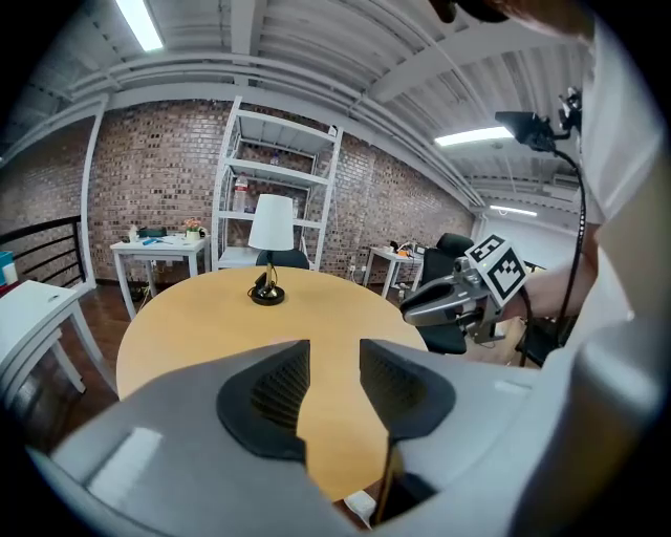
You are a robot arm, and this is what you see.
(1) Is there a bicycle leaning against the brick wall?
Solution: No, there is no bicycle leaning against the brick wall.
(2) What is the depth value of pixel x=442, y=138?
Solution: 149 centimetres
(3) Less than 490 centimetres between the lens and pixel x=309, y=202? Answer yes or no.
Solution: yes
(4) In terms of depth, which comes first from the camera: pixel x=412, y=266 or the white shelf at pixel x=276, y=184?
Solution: the white shelf at pixel x=276, y=184
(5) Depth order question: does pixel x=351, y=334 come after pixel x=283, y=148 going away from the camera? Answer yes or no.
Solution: no
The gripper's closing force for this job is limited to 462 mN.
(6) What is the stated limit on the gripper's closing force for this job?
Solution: The gripper's closing force is limited to 462 mN.
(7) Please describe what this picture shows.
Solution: The picture shows a wide-angle view, past two dark gripper fingers, of a round wooden-toned table bearing a small lamp, in a room with brick walls, a white shelving unit, white side tables and a second hand-held gripper on the right.
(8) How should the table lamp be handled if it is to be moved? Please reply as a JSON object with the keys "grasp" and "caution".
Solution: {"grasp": "Hold the lamp by its dark stem or base and keep it upright.", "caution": "Avoid squeezing the shade, and make sure that any power cord is free before lifting."}
